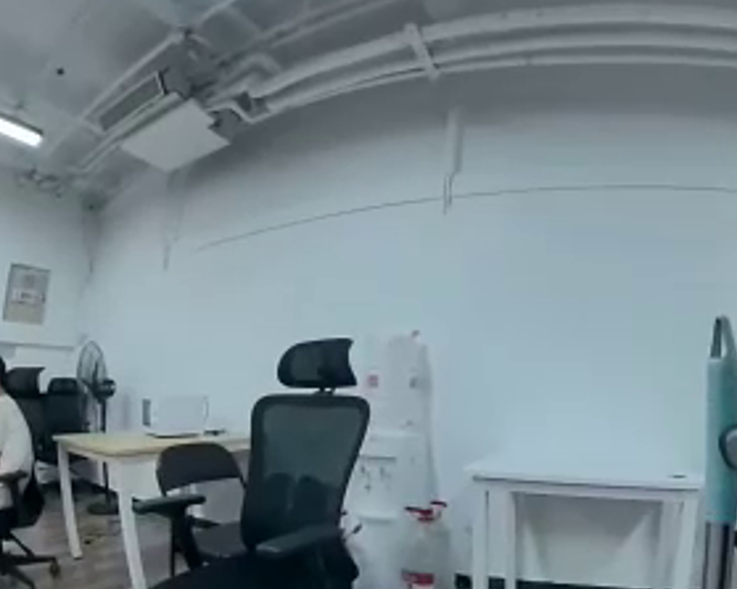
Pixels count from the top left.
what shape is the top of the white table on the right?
It's rectangular.
Let me know the depth of the surface at (x=701, y=463). Report lengths in feet.
around 4.1 ft
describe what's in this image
An office with white walls, a black mesh chair in front, a water dispenser behind it, a couple of tables, a standing fan, someone partly visible at the left edge, and exposed pipes along the ceiling.
Give me the depth of the surface at (x=640, y=281). Report lengths in feet.
around 5.4 ft
Out of the surface at (x=318, y=563) and the surface at (x=648, y=542), which is closer in?
the surface at (x=318, y=563)
the depth at the spot at pixel (x=719, y=471)? Report lengths in feet.
around 0.4 ft
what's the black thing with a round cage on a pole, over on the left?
That's a standing fan.
